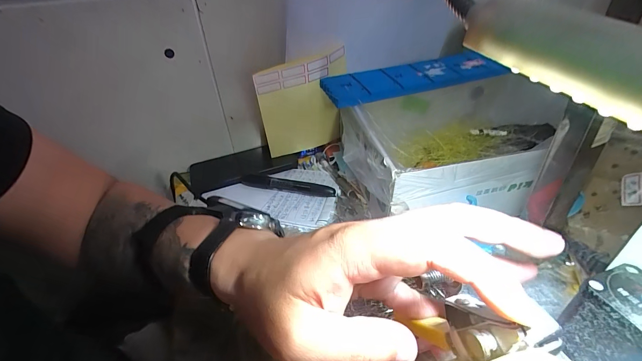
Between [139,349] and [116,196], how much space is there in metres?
0.209

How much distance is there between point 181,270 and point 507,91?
0.508m

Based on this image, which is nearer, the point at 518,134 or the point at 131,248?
the point at 131,248

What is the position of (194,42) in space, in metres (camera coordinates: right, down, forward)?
(-0.170, -0.186, 0.413)

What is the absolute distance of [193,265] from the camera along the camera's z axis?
0.213m

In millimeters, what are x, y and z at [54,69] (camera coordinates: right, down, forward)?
(-328, -137, 377)

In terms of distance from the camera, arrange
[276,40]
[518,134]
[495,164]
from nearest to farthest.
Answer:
[495,164] < [518,134] < [276,40]

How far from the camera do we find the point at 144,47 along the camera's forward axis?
396mm

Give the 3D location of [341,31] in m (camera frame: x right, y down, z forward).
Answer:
(0.027, -0.200, 0.410)

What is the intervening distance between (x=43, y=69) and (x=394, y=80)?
17.24 inches

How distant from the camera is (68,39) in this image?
36.3 cm

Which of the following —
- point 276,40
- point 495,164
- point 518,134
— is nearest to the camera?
point 495,164

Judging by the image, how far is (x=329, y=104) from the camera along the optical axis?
0.432 meters

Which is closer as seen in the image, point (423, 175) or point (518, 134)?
point (423, 175)

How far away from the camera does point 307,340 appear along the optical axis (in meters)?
0.144

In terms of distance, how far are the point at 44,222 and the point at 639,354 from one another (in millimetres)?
420

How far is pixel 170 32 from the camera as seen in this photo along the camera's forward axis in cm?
40.0

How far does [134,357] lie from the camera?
365 mm

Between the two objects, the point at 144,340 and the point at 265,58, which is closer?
the point at 144,340

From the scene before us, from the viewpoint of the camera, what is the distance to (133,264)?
258 millimetres

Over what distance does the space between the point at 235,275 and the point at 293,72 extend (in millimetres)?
279

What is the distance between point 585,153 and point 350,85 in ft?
0.810

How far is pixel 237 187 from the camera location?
1.489ft
